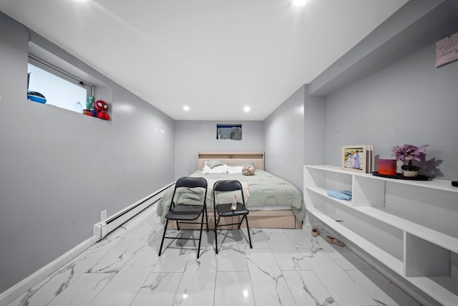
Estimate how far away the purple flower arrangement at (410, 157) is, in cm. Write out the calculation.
Endpoints: (392, 155), (426, 155)
True size ~ 26.8 cm
Size in the image = 426 - 392 = 34 px
Focal length ~ 140 px
Distance from the camera = focal length * true size / size in the image = 140 * 26.8 / 34 = 110.4 cm
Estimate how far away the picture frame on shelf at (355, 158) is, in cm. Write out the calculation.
Endpoints: (354, 145), (354, 171)
True size ~ 28.1 cm
Size in the image = 171 - 145 = 26 px
Distance from the camera = focal length * true size / size in the image = 140 * 28.1 / 26 = 151.3 cm
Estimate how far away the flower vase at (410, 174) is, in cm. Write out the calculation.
Endpoints: (402, 173), (417, 174)
True size ~ 11.8 cm
Size in the image = sqrt((417 - 402)**2 + (174 - 173)**2) = 15 px
Distance from the camera = focal length * true size / size in the image = 140 * 11.8 / 15 = 110.1 cm
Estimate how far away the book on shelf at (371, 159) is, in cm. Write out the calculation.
Endpoints: (370, 145), (370, 172)
True size ~ 27.7 cm
Size in the image = 172 - 145 = 27 px
Distance from the camera = focal length * true size / size in the image = 140 * 27.7 / 27 = 143.6 cm
